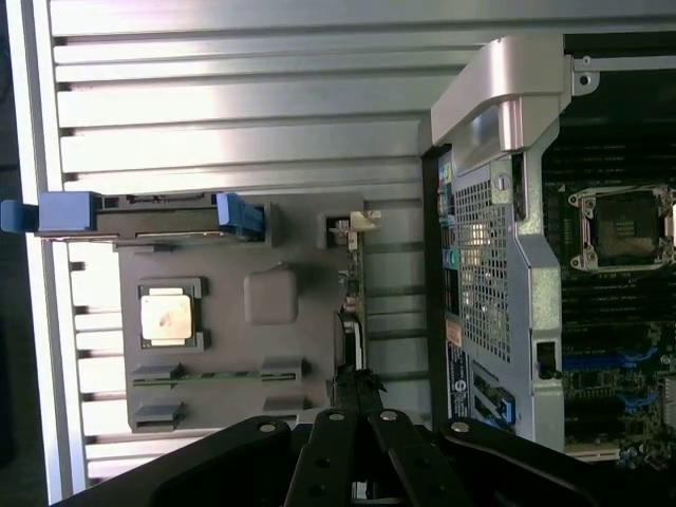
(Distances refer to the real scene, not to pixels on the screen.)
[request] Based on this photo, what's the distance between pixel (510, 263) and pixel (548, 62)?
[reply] About 4.1 inches
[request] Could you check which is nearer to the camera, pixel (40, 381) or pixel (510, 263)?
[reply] Pixel (510, 263)
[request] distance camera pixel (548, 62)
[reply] About 8.2 inches
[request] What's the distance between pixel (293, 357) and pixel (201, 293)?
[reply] About 3.9 inches
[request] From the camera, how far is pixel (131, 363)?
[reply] About 14.4 inches
